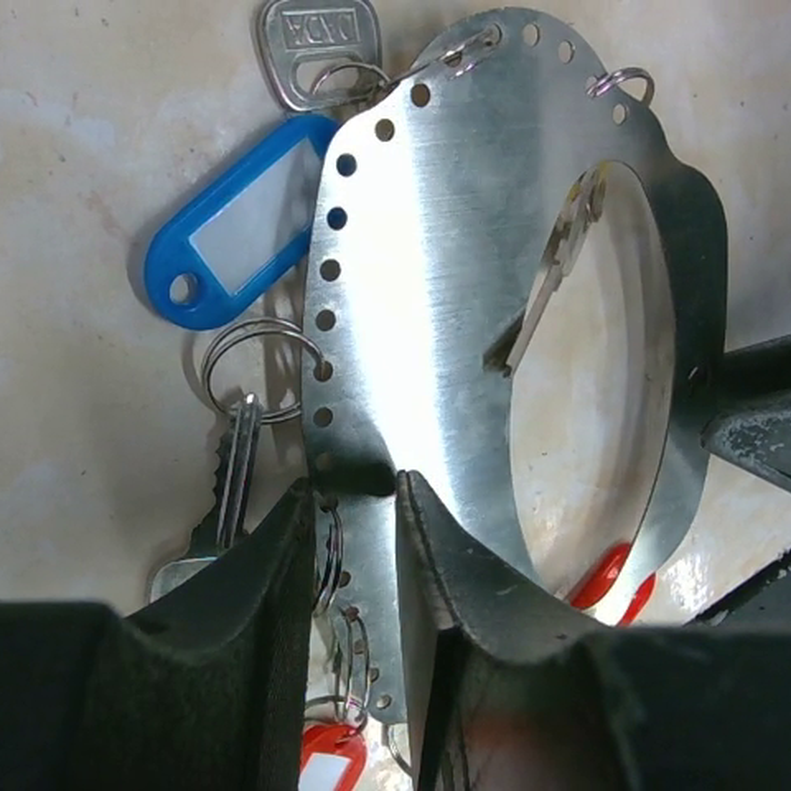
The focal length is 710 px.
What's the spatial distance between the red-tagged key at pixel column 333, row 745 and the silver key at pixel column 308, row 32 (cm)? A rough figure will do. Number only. 15
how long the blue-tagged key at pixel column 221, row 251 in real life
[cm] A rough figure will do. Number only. 4
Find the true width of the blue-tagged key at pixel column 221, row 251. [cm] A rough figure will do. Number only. 2
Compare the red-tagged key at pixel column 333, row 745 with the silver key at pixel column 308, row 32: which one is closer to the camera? silver key
